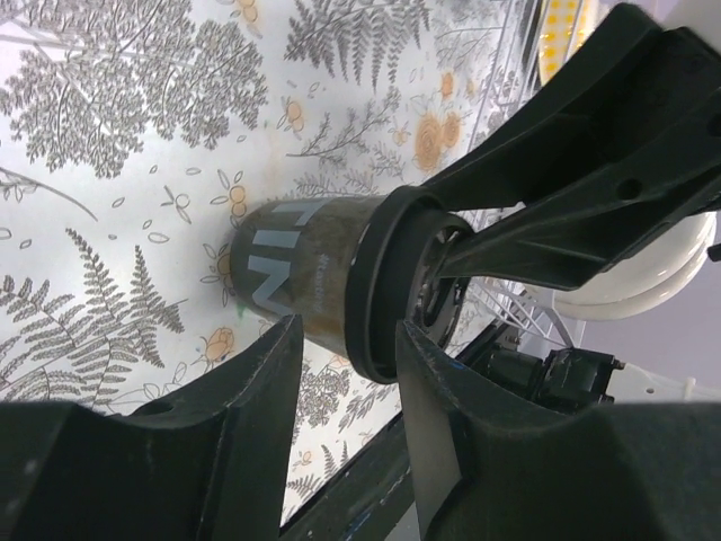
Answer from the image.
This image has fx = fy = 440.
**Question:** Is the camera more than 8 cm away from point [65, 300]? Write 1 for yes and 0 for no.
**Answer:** 1

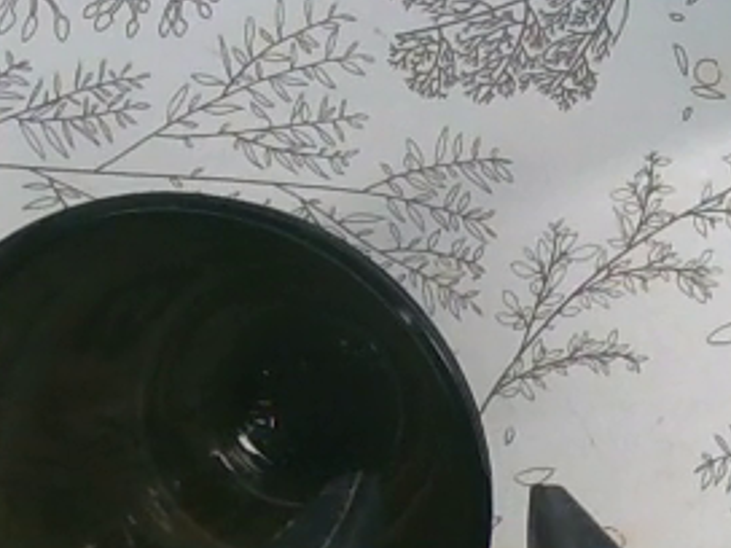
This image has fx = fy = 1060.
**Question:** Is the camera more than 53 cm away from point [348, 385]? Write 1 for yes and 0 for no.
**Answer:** 0

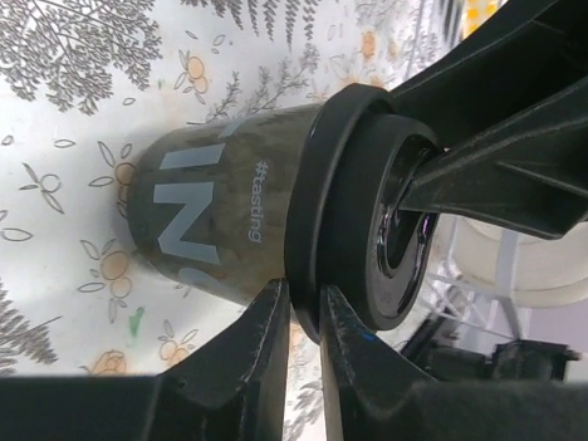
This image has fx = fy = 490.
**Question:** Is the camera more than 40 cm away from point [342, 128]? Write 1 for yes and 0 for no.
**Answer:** 0

